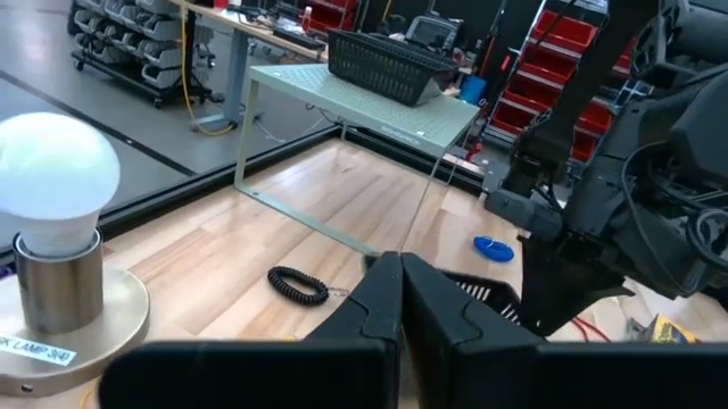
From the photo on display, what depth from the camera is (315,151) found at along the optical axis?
65.0cm

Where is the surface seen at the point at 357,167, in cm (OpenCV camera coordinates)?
(-1.6, -7.0, 64.2)

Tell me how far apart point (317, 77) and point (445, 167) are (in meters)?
0.357

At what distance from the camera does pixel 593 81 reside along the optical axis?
541 mm

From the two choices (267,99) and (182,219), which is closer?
(182,219)

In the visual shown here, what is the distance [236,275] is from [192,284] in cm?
3.8

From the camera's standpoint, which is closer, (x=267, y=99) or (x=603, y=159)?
(x=603, y=159)

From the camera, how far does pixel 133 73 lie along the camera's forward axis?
2.650 meters

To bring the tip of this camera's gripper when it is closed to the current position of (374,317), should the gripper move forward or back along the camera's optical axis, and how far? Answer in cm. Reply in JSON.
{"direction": "back", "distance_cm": 4.3}

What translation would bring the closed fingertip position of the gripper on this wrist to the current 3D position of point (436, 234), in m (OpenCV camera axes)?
(0.087, 0.019, 0.409)

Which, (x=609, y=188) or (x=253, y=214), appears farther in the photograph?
(x=253, y=214)

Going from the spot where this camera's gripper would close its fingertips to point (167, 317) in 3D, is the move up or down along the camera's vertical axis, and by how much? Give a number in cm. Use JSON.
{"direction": "down", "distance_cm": 6.6}

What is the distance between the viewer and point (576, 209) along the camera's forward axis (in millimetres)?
287

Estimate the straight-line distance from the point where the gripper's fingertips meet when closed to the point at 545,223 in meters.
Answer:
0.190

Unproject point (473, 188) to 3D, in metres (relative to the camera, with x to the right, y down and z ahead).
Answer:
(0.199, -0.037, 0.689)

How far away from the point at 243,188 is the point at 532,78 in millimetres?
3885

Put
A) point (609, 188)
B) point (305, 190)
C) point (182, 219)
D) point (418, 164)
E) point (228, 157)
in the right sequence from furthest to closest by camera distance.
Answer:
point (228, 157) → point (418, 164) → point (305, 190) → point (182, 219) → point (609, 188)

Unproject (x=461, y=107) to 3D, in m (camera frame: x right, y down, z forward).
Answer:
(0.147, -0.157, 0.575)

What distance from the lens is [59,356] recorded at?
0.719ft

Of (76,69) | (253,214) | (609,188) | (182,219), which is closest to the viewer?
(609,188)

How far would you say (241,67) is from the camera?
260.2 cm

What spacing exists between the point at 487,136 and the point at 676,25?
3.640 m

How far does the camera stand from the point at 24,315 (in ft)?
0.733

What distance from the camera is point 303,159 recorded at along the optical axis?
606mm

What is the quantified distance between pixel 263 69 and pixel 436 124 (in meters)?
0.203

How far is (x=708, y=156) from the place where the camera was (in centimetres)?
20.1

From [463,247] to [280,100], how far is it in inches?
118.50
